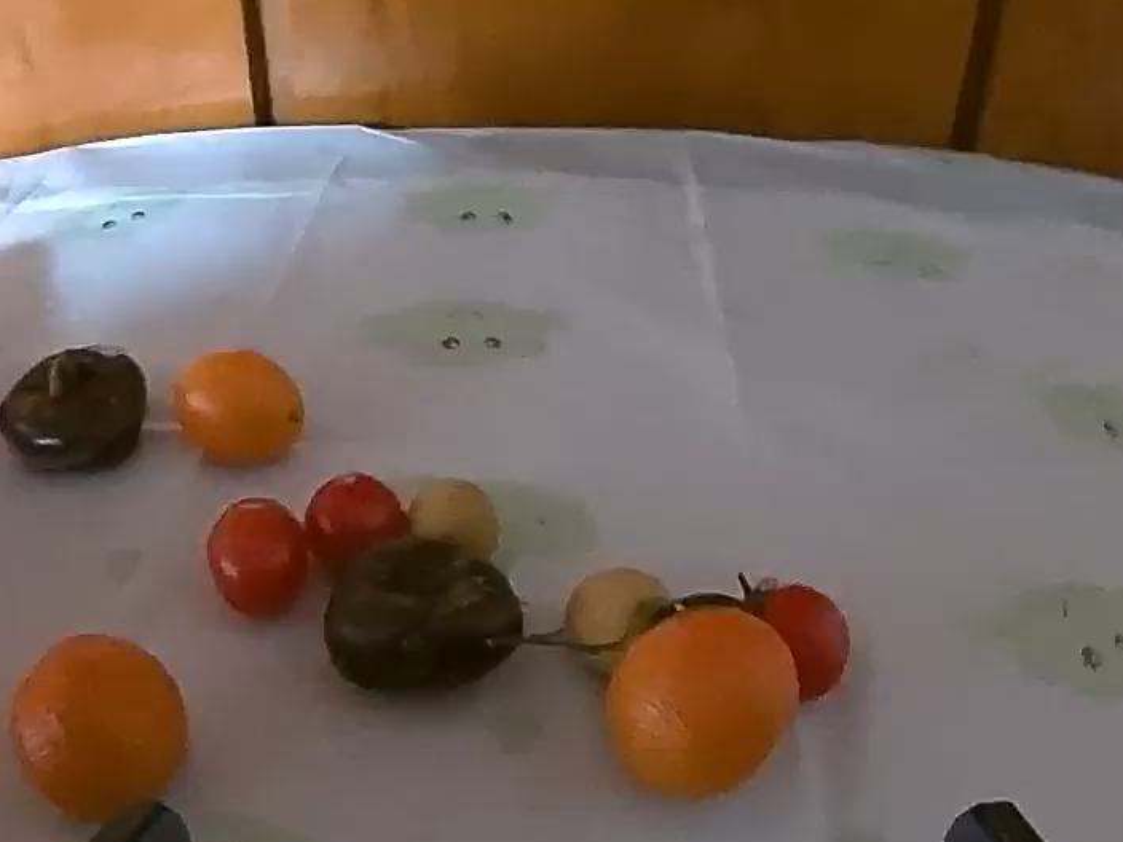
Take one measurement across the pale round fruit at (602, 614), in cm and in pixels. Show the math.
Physical span ≈ 2.3 cm
Edge pixels: (576, 645), (642, 571)
Apparent span = √((642 − 576)² + (645 − 571)²) = 99 px
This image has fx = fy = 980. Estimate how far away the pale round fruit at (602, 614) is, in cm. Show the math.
Distance = focal length × physical span / apparent span = 980 × 2.3 / 99 = 22.8 cm
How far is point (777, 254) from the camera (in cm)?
38.2
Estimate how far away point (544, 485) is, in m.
0.282
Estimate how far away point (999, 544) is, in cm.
27.2
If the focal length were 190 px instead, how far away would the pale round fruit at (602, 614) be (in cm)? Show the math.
Distance = focal length × physical span / apparent span = 190 × 2.3 / 99 = 4.4 cm
